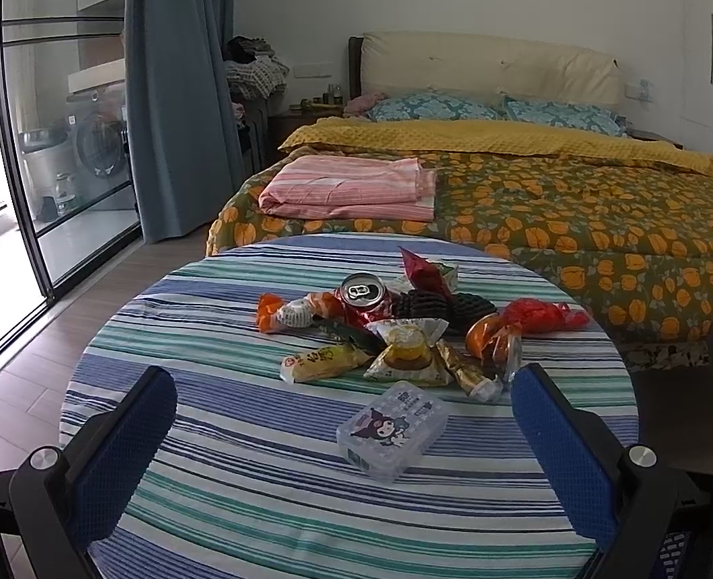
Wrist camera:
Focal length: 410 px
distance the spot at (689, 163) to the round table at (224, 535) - 183.7 cm.
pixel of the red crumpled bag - (542, 315)
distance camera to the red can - 49.2 cm.
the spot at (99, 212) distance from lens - 203.3 cm.
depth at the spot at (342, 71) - 246.4 cm.
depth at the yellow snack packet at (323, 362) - 42.8 cm.
